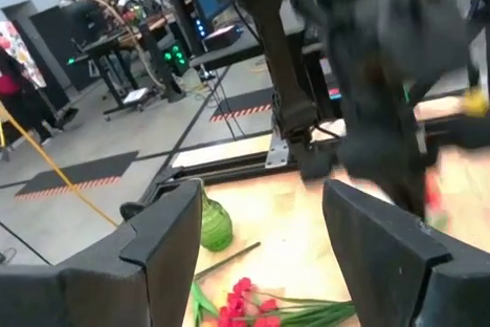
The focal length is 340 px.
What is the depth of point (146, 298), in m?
0.059
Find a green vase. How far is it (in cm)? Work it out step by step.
Position in the image: (217, 222)
Edges: (217, 202), (217, 251)
Size in the image = 251 − 202 = 49 px
True size ≈ 8.6 cm
Depth = focal length × true size ÷ size in the image = 340 × 8.6 ÷ 49 = 59.7 cm
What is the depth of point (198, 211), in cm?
9.5
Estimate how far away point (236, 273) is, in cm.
55.7
